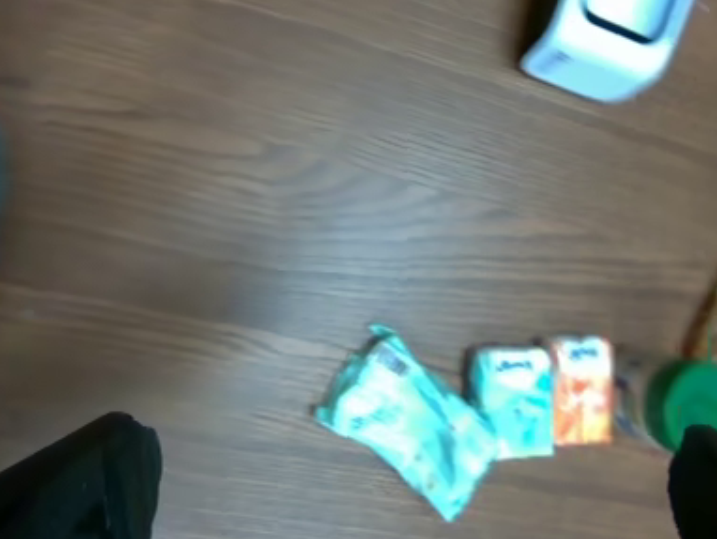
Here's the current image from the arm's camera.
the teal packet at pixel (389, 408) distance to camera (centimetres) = 40.6
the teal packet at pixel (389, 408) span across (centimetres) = 6.4
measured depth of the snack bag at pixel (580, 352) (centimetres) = 44.4
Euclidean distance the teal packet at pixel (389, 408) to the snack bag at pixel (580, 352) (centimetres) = 14.6
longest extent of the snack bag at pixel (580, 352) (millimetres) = 78
